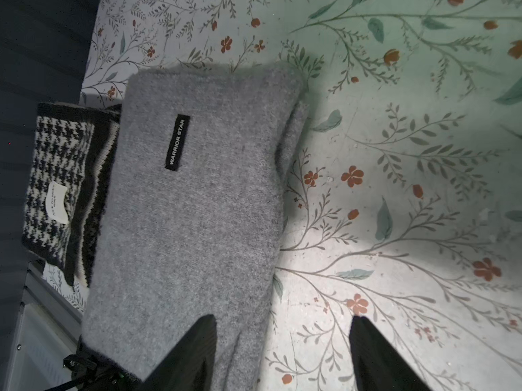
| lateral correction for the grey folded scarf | left |
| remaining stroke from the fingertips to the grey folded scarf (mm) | 107 |
